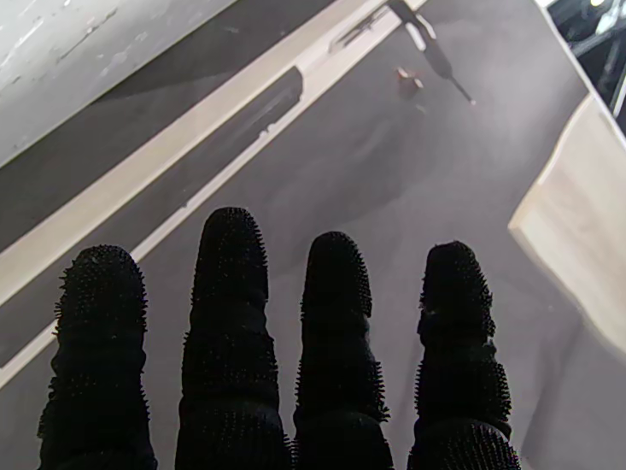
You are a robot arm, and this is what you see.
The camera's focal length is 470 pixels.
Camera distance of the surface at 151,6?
0.48 meters.
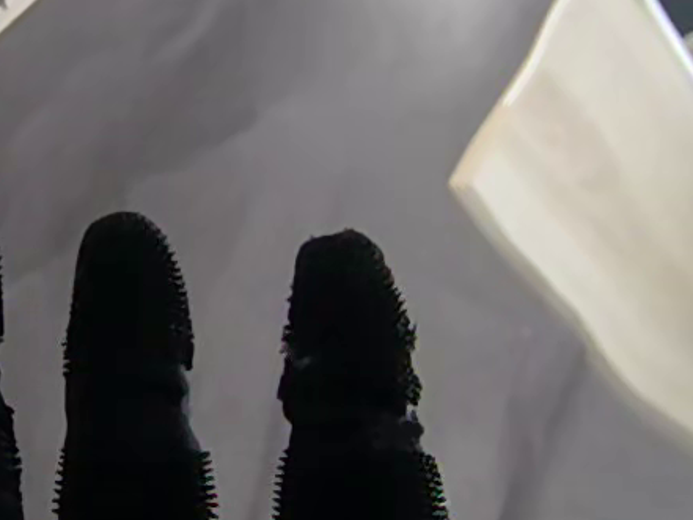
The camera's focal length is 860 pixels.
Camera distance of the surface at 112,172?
0.67 meters.
